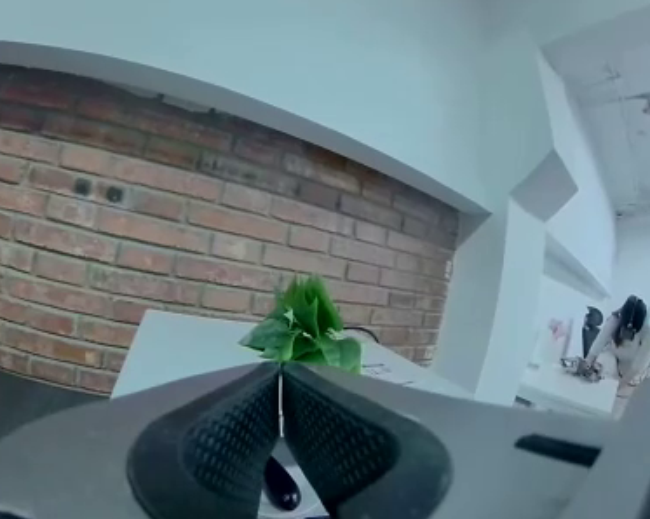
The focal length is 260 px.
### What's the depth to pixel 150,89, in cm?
Somewhere near 38.2 cm.

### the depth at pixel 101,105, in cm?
It's roughly 36.7 cm from the lens.

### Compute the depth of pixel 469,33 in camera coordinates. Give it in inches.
The depth is 32.4 in.

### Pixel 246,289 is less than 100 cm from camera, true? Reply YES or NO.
YES

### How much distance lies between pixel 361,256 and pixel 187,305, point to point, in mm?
About 464 mm, straight-line.

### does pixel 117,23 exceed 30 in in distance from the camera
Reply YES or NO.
NO

